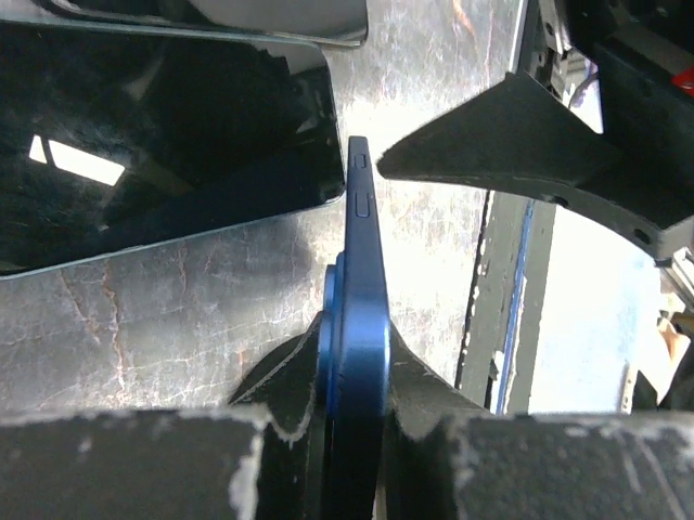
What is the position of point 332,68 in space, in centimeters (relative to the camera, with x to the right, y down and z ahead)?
(-0.7, -9.2, 22.6)

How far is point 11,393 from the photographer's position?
0.142 m

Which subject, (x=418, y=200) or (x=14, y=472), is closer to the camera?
(x=14, y=472)

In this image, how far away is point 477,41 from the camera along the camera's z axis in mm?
318

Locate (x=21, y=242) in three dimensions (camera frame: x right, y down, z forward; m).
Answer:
(-0.095, -0.005, 0.139)

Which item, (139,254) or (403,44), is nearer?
(139,254)

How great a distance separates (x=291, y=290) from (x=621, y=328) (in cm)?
53.4

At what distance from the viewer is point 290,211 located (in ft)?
0.673

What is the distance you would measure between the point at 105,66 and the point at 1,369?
9.8 centimetres

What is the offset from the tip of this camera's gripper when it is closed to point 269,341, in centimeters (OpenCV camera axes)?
(-3.8, 1.7, 5.8)

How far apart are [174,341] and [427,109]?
0.196 metres

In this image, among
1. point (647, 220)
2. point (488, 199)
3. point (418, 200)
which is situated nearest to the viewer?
point (647, 220)

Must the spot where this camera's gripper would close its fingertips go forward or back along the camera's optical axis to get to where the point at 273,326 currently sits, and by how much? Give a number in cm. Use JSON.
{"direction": "forward", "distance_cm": 6.0}

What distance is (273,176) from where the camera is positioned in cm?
19.7

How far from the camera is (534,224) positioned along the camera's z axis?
38.6 centimetres

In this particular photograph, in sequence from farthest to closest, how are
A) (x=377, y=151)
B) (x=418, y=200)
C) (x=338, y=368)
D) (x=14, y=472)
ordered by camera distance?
(x=418, y=200) → (x=377, y=151) → (x=338, y=368) → (x=14, y=472)

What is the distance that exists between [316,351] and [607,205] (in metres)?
0.116

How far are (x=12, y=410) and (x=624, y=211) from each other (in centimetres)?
20.2

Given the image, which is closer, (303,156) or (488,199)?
(303,156)

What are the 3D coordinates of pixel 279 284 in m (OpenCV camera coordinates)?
(-0.030, 0.011, 0.210)

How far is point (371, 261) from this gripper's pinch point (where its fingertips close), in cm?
5.7

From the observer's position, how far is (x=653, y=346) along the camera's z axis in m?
0.708

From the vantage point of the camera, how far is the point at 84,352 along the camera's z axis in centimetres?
15.6

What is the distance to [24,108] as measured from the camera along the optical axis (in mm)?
137

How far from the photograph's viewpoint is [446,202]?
29.9cm

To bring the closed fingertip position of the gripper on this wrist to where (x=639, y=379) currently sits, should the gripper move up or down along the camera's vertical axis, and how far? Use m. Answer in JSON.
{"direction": "down", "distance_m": 0.143}

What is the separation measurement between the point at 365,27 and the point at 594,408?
49.2cm
